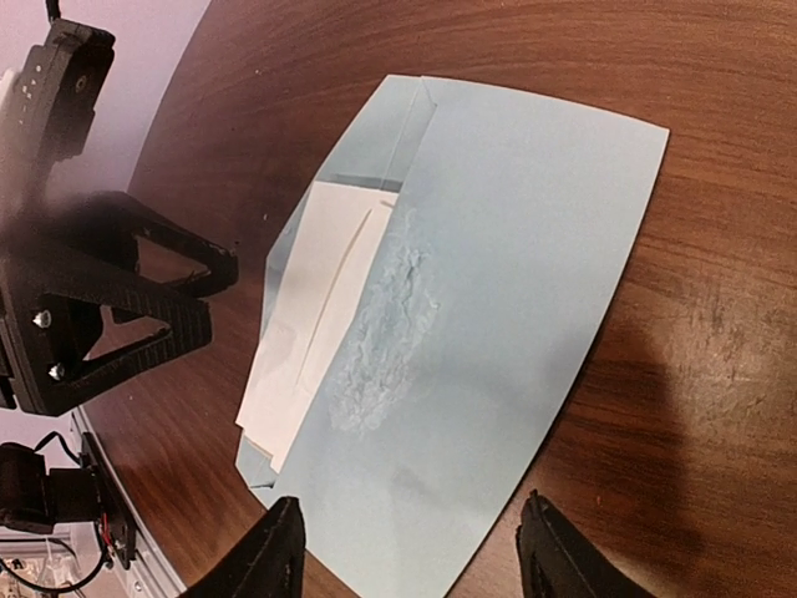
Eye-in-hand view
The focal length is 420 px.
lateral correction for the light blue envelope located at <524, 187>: Right: 0.043 m.
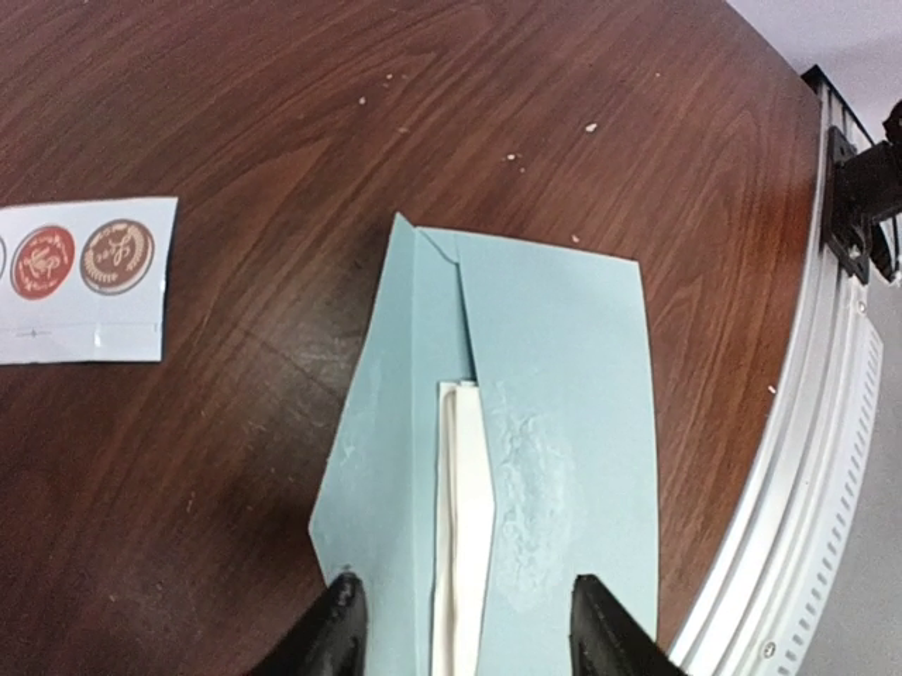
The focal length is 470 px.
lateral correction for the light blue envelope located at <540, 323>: Right: 0.030 m.
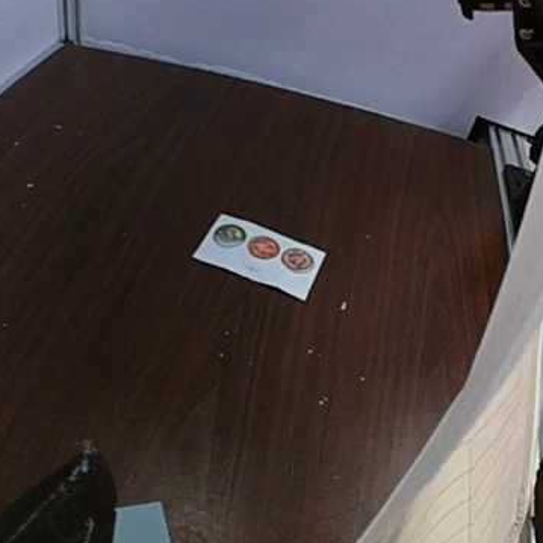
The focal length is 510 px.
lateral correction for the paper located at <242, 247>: Left: 0.080 m.
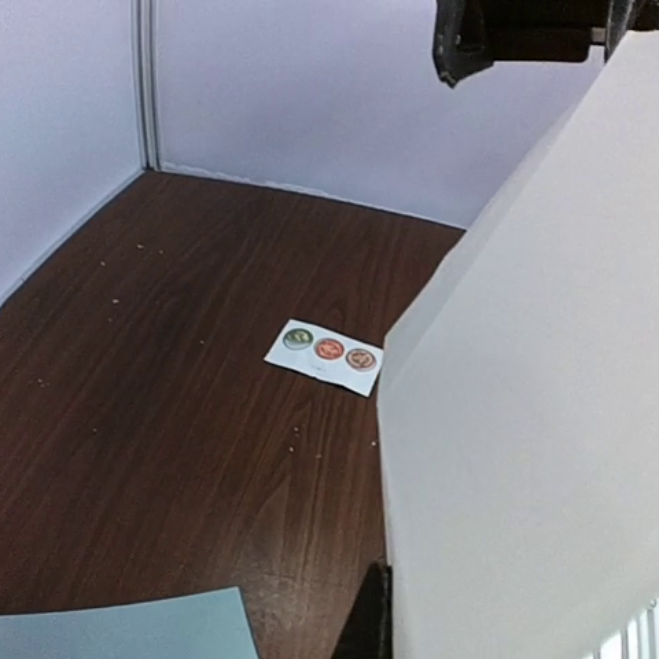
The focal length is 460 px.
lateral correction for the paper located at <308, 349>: Left: 0.090 m.
